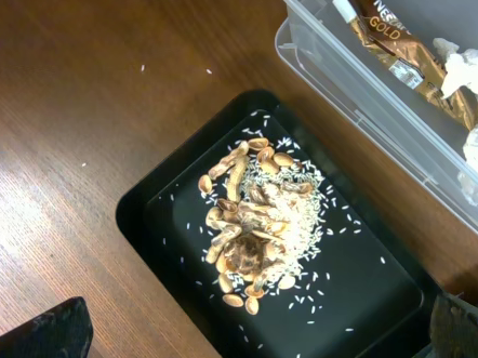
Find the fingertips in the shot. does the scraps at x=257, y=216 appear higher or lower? higher
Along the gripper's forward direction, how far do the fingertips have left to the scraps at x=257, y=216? 23.0 centimetres
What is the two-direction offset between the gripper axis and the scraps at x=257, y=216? left: 0.6 centimetres, then down: 10.3 centimetres
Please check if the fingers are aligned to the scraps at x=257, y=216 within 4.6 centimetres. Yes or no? no
